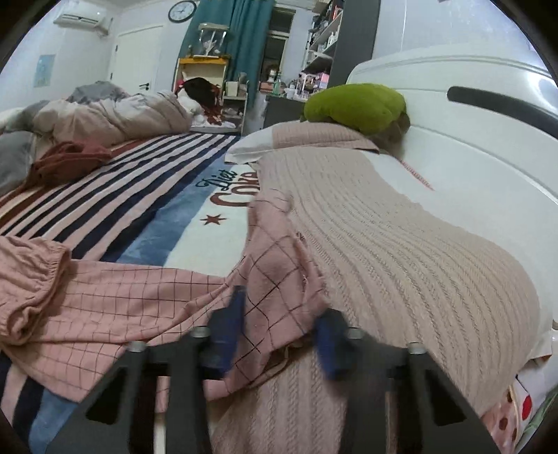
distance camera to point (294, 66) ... 84 inches
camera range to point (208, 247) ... 11 inches
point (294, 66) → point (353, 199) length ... 112 inches
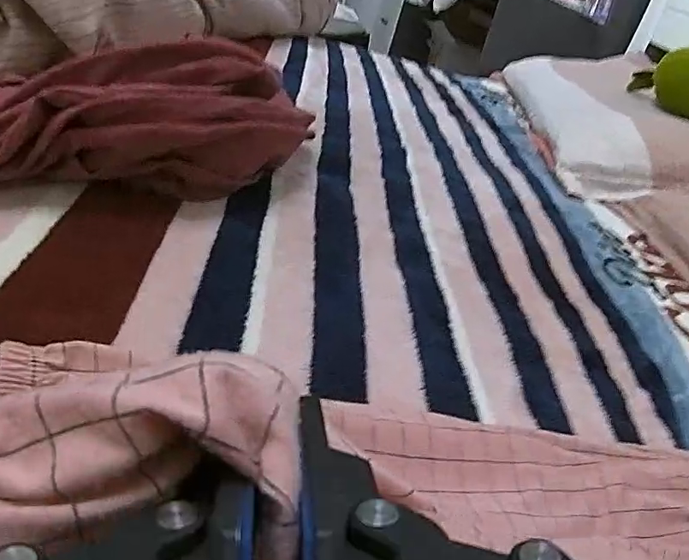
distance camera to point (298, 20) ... 35 inches
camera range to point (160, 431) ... 4 inches
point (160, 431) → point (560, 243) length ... 20 inches
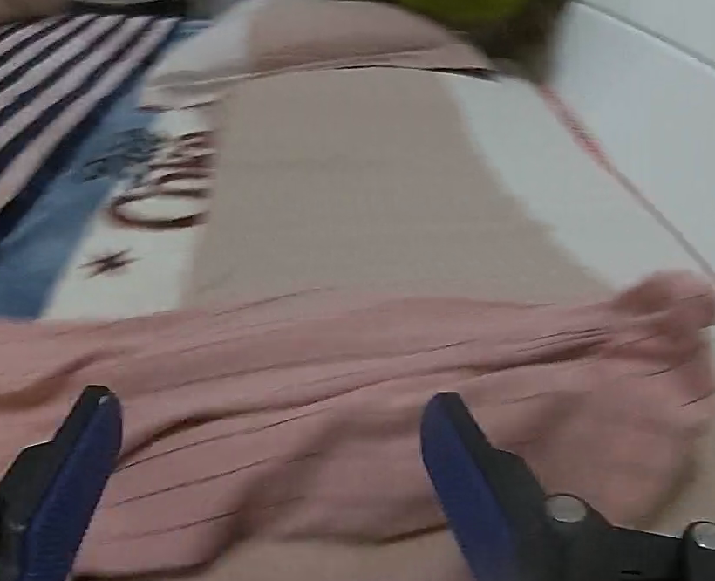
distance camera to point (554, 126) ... 22 inches
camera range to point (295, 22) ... 26 inches
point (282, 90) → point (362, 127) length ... 5 inches
